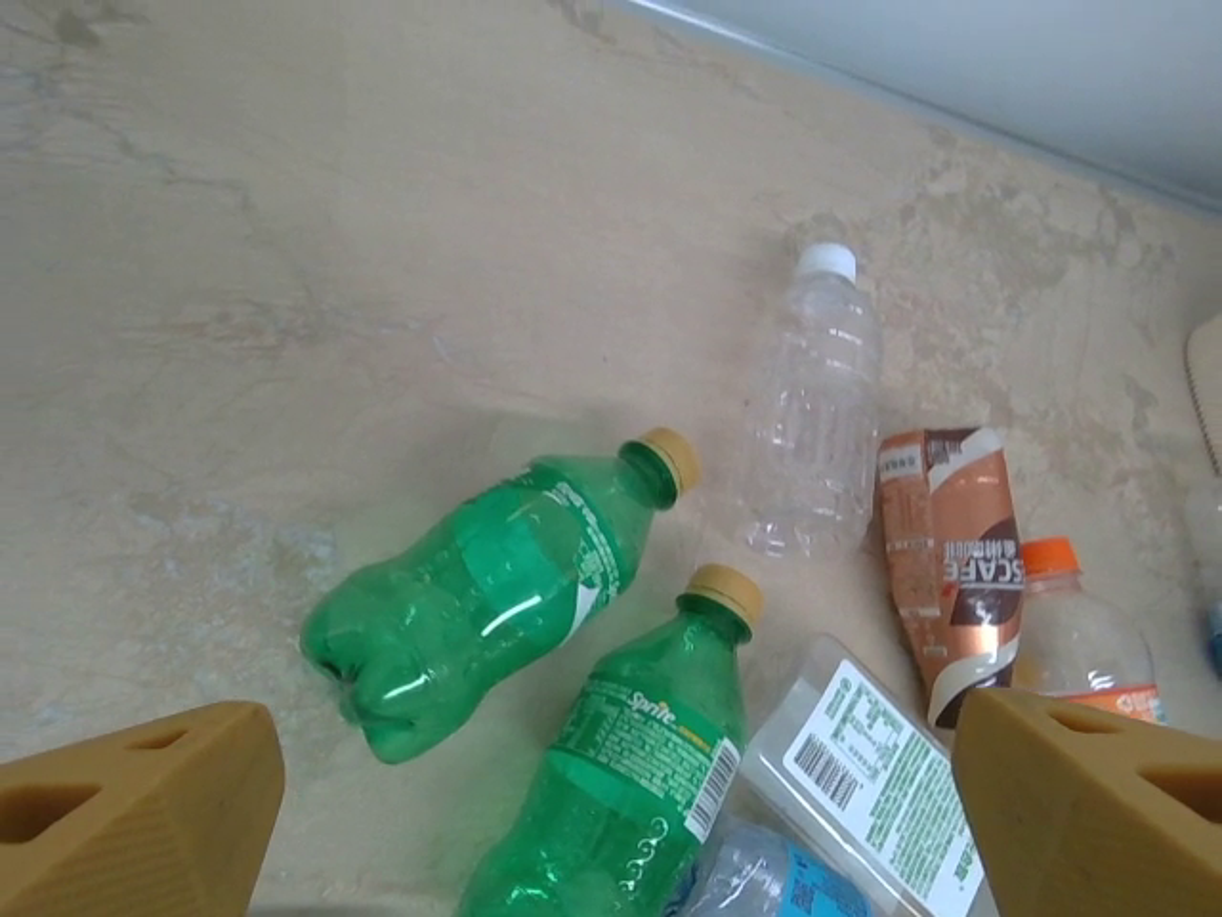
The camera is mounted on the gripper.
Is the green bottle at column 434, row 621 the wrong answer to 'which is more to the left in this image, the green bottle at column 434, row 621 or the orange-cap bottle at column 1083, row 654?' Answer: no
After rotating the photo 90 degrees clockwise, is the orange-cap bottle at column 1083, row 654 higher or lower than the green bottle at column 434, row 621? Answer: lower
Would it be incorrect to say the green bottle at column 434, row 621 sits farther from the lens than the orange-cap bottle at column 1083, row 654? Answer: yes
